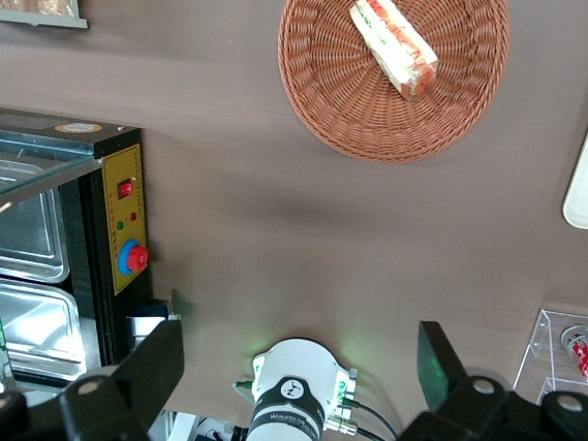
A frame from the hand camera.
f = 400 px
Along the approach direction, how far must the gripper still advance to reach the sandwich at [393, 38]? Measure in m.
roughly 0.338 m
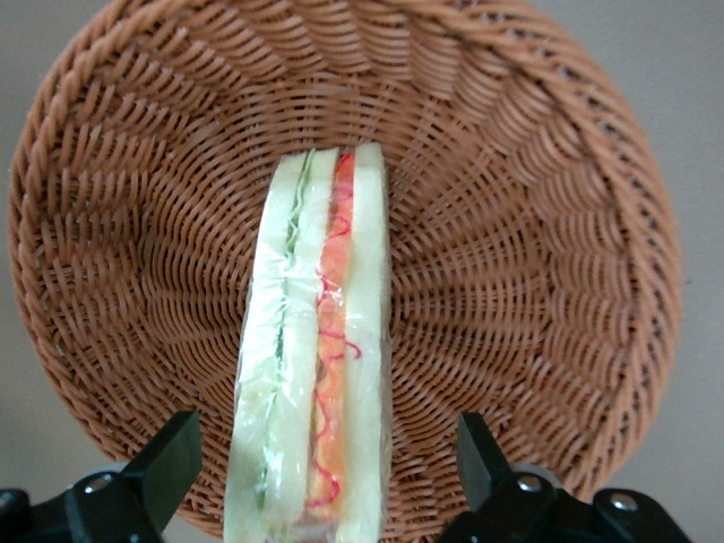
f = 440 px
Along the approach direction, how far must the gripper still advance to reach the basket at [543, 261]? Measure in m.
roughly 0.052 m
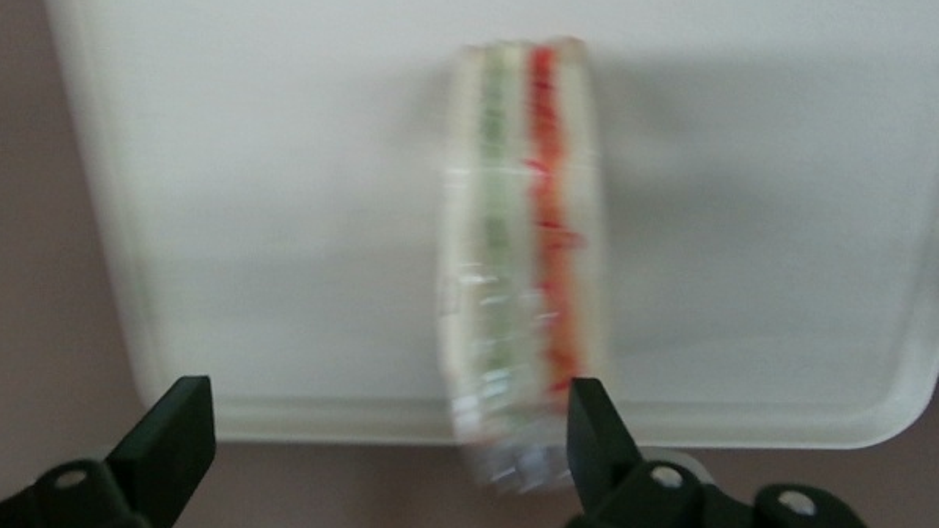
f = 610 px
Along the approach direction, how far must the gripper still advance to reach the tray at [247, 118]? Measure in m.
roughly 0.111 m
